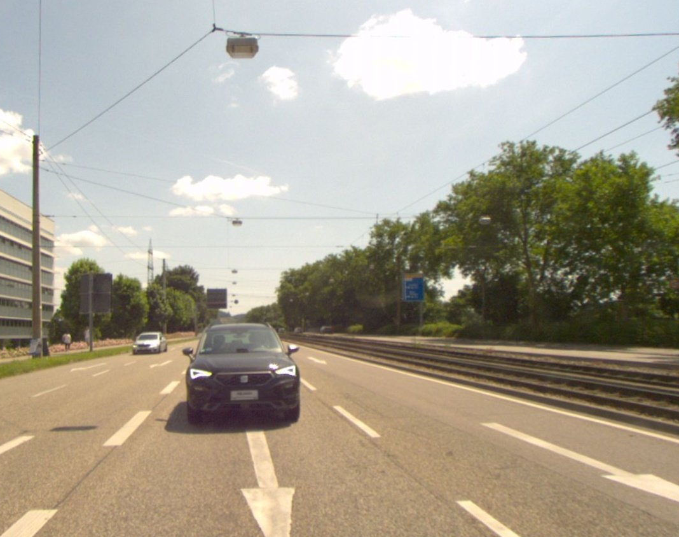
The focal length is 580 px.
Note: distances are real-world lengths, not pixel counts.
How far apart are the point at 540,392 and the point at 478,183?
40869 millimetres

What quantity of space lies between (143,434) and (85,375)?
509 inches

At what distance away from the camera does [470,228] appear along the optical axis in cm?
5226

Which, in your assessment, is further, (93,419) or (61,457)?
(93,419)

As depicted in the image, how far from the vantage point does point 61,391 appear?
14612 millimetres

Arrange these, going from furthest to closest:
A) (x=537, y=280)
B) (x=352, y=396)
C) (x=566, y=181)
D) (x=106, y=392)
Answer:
(x=537, y=280) → (x=566, y=181) → (x=106, y=392) → (x=352, y=396)

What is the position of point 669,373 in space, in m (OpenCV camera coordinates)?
(9.25, 3.22, 18.96)

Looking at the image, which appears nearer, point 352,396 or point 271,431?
point 271,431

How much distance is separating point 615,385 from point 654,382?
9.31ft

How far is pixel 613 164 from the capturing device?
51.2m

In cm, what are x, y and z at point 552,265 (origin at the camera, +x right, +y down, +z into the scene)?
(1528, 9, 4836)

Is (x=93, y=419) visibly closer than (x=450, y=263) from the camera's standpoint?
Yes

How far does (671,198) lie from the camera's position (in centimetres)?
4420

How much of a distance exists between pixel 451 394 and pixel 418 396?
864 millimetres

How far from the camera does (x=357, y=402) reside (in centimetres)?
1225

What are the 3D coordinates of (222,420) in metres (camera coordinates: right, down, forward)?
(-2.15, 2.70, 9.85)

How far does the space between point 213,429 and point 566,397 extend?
7710 millimetres

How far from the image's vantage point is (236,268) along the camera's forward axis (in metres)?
64.9

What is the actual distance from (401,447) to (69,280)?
160 ft

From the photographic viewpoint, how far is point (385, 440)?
8.21 metres

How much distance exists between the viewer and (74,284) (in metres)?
49.1

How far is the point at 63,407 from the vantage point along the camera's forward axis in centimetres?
1154

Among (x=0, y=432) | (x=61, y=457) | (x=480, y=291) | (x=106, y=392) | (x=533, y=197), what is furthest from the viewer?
(x=480, y=291)
